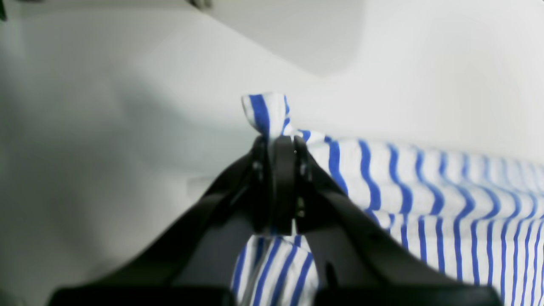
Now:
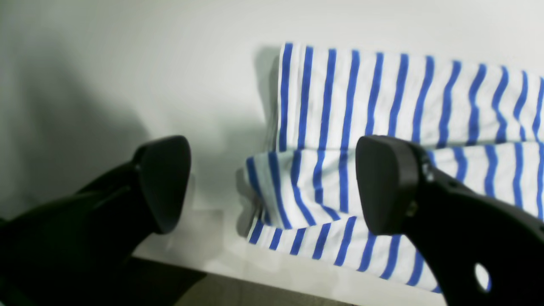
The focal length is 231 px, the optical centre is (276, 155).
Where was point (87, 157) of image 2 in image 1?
out of view
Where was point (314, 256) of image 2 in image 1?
out of view
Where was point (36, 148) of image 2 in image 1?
out of view
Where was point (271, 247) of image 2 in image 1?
out of view
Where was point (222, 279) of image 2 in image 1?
out of view
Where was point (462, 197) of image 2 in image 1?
on the gripper
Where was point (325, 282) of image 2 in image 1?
out of view
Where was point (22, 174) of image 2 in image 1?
out of view
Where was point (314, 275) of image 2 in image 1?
out of view
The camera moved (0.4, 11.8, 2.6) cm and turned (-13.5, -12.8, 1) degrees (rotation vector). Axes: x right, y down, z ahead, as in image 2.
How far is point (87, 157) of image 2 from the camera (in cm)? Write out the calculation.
Same point in image 1: out of view, so can't triangulate
Estimated depth ≈ 22.1 cm
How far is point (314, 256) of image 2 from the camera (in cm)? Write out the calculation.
Same point in image 1: out of view, so can't triangulate
Estimated depth ≈ 18.1 cm
